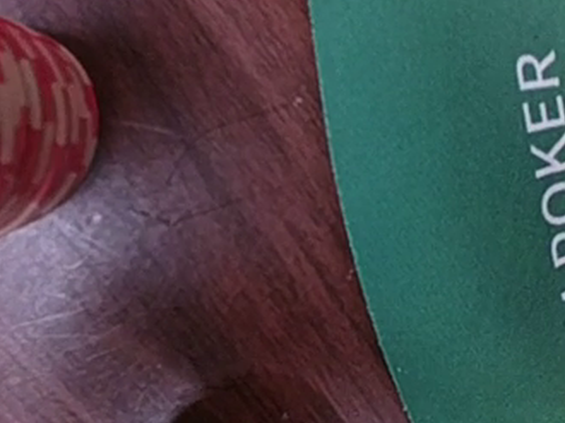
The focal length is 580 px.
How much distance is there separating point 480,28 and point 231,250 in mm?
68

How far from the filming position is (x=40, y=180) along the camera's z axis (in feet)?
0.272

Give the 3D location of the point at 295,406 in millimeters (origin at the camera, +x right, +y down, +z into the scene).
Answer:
(3, 42, 122)

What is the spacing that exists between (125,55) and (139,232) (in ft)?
0.115

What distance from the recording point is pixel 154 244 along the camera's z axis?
4.47 inches

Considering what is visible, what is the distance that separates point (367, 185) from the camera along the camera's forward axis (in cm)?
11.4

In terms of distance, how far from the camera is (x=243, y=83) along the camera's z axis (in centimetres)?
11.1

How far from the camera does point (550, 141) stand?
0.116 metres

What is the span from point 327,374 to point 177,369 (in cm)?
3.2

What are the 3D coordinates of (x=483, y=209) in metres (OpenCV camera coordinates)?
(0.042, 0.000, 0.117)

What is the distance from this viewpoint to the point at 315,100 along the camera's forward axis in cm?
11.2

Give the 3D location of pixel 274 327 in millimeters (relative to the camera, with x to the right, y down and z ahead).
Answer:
(-1, 24, 119)

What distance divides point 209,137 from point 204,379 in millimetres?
50

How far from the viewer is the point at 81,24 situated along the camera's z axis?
106 millimetres

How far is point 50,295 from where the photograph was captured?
11.3 cm

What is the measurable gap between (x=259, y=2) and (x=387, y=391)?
86 mm

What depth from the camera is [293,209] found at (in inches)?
4.54
